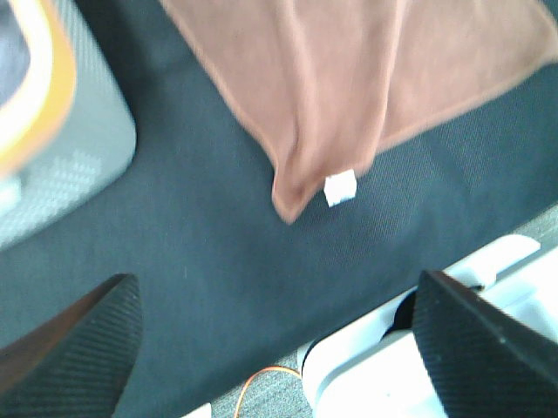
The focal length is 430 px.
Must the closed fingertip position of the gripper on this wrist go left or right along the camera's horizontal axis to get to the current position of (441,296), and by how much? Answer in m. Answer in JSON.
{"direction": "right", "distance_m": 0.039}

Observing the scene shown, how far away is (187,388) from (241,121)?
243 millimetres

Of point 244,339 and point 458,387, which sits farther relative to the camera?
point 244,339

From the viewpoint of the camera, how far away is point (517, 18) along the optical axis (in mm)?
422

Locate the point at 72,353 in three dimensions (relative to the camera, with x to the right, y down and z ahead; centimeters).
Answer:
(-3.9, 3.1, 8.2)

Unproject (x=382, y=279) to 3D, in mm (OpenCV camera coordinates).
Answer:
(95, 82, 392)

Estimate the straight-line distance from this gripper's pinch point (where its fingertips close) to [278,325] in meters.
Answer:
0.278

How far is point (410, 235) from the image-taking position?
1.301ft

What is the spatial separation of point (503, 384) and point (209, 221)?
32.9 cm

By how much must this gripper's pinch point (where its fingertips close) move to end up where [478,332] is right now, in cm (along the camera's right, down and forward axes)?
(4.1, -0.3, -3.2)

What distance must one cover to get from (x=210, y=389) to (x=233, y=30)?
1.080ft

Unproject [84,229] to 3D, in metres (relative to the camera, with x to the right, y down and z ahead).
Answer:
(-0.173, 0.035, 0.387)

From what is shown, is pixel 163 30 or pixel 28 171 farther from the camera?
pixel 163 30

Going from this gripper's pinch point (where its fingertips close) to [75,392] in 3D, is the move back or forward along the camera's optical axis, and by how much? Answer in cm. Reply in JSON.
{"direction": "back", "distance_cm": 3.7}

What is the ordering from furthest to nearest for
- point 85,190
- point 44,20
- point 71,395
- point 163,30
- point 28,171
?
point 163,30 → point 85,190 → point 28,171 → point 44,20 → point 71,395

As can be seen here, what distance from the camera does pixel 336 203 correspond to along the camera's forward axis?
0.397 metres

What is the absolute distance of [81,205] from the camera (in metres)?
0.390

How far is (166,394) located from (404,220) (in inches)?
10.25

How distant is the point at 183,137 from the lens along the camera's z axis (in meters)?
0.400

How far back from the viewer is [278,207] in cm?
39.4

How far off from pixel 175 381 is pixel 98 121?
0.230m

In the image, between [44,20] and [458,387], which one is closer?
[458,387]

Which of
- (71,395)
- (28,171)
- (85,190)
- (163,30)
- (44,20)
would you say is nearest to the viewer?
(71,395)

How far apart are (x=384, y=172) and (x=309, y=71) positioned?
0.389 feet

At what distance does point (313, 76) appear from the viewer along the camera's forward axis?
1.342ft

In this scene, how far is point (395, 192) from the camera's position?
400 mm

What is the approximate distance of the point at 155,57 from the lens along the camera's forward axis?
40.8 centimetres
